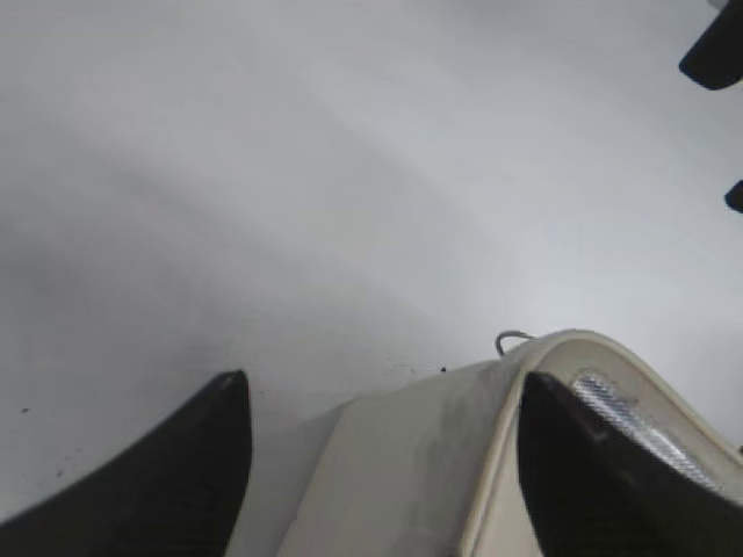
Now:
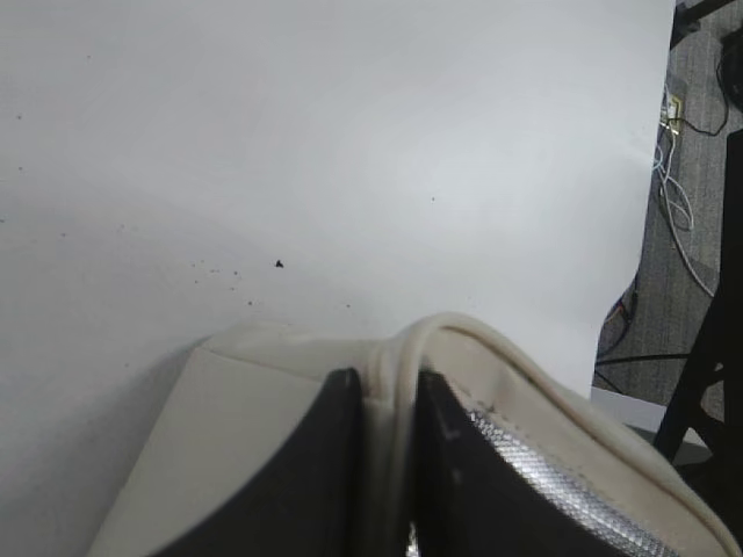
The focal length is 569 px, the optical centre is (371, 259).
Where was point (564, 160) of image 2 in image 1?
[671, 321]
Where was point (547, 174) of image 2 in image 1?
[655, 331]
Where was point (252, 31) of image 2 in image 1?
[429, 201]
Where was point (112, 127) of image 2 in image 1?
[332, 258]
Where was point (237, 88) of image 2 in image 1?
[415, 239]
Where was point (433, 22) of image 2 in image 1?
[561, 203]
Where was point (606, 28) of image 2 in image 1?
[707, 216]
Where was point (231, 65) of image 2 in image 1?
[413, 223]
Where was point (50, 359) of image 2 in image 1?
[273, 416]
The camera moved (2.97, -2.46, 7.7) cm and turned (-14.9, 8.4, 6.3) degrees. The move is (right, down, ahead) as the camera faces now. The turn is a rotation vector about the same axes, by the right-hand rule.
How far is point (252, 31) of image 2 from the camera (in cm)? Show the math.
Same point in image 1: (429, 201)
Lens distortion: small
Without the rotation = (429, 201) rotated by (14.9, -8.4, -6.3) degrees = (330, 42)
Parallax in x = 330 - 252 = 78 px
Pixels from centre = 330 - 371 = -41 px
Depth = (focal length * move right - pixels from centre * move ahead) / parallax = (569 * 2.97 - (-41) * 7.7) / 78 = (1689.93 - (-315.7)) / 78 = 2005.63 / 78 = 25.7 cm
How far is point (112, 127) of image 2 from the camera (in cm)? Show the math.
Same point in image 1: (332, 258)
Lens distortion: small
Without the rotation = (332, 258) rotated by (14.9, -8.4, -6.3) degrees = (235, 114)
Parallax in x = 235 - 112 = 123 px
Pixels from centre = 235 - 371 = -136 px
Depth = (focal length * move right - pixels from centre * move ahead) / parallax = (569 * 2.97 - (-136) * 7.7) / 123 = (1689.93 - (-1047.2)) / 123 = 2737.13 / 123 = 22.3 cm
